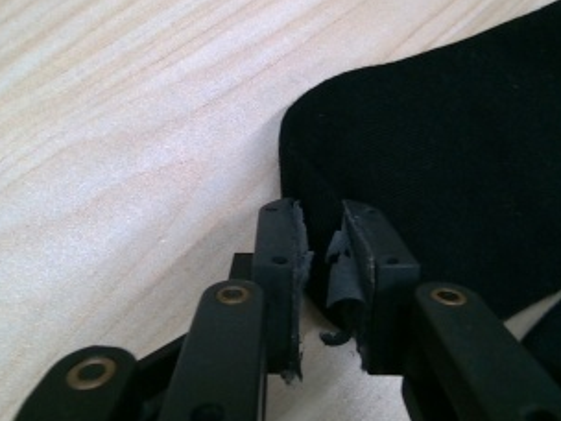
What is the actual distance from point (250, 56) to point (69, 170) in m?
0.065

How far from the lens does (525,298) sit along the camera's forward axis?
10.1 centimetres

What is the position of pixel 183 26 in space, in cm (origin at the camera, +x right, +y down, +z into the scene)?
(-3.1, -5.9, 12.9)

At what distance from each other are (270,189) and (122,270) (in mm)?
46

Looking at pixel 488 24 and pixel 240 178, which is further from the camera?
pixel 488 24

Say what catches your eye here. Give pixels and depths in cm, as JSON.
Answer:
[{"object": "sock", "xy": [482, 150], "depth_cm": 11.3}]

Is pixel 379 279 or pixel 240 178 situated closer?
pixel 379 279

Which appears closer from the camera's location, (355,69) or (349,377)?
(349,377)

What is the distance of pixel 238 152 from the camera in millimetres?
120

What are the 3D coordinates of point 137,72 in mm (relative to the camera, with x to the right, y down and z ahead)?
(-44, -42, 123)

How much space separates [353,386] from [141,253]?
68 mm

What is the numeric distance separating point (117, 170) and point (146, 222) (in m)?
0.018

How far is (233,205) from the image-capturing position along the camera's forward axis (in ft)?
0.378

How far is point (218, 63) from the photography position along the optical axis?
127mm

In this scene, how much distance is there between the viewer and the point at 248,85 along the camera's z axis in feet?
0.412

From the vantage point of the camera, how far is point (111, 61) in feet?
0.402

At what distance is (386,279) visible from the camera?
2.85 inches

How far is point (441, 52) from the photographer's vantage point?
0.137m
